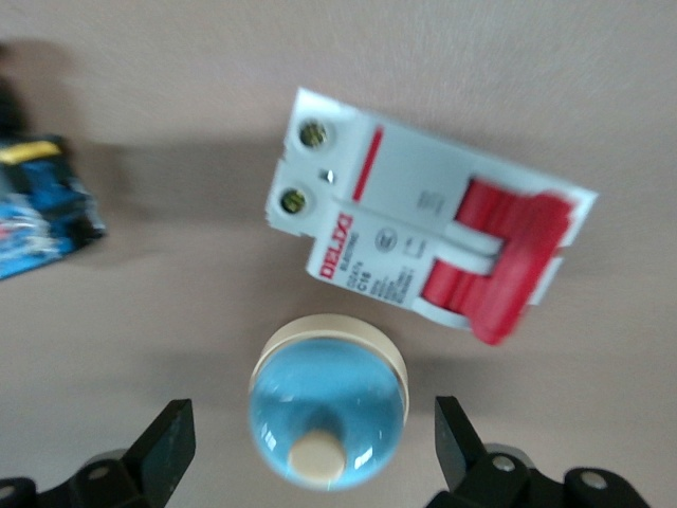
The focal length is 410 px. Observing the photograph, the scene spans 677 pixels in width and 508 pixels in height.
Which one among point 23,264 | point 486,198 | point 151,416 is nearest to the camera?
point 486,198

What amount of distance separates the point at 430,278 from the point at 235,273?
98 mm

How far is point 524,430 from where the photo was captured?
6.82 inches

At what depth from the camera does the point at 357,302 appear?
0.529 ft

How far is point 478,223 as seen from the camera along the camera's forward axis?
7.9 centimetres

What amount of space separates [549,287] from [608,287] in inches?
0.83

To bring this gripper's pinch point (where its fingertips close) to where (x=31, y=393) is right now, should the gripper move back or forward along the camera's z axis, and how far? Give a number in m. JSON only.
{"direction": "forward", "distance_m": 0.026}

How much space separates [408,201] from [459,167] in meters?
0.01

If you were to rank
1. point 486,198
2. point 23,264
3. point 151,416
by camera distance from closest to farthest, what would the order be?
point 486,198
point 23,264
point 151,416

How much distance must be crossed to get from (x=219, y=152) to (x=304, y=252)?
47 millimetres

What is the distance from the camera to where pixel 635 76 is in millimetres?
127

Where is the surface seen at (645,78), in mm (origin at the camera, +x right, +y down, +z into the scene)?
(95, -55, 127)

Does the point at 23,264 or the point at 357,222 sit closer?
the point at 357,222

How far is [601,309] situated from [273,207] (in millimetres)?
128

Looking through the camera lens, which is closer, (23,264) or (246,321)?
(23,264)

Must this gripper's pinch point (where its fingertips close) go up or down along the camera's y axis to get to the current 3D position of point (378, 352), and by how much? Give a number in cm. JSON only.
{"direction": "up", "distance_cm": 2.4}

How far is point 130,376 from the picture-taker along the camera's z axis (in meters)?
0.18

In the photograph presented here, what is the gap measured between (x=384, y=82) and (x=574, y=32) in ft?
0.20

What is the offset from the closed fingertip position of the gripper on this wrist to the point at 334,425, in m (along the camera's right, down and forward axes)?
(0.009, -0.003, -0.027)

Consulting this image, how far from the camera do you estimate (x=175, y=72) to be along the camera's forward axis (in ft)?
0.46

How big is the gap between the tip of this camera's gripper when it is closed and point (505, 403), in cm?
8.0

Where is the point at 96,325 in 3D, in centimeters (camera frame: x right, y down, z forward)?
(-10.5, 3.0, 17.5)

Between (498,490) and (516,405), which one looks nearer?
(498,490)

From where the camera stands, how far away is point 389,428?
0.14 meters

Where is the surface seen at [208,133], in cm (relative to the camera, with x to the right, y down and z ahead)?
(-4.7, -4.3, 14.4)

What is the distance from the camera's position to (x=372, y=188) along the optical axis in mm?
81

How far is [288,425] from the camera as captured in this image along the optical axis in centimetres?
14.0
